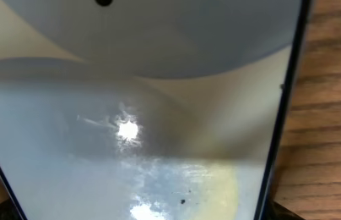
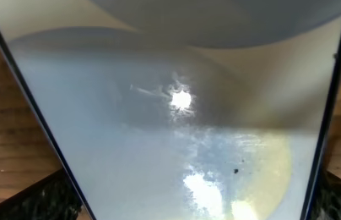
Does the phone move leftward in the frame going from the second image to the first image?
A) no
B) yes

B

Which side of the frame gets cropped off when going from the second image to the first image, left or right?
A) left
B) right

A

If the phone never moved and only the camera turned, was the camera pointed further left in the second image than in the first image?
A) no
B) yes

B

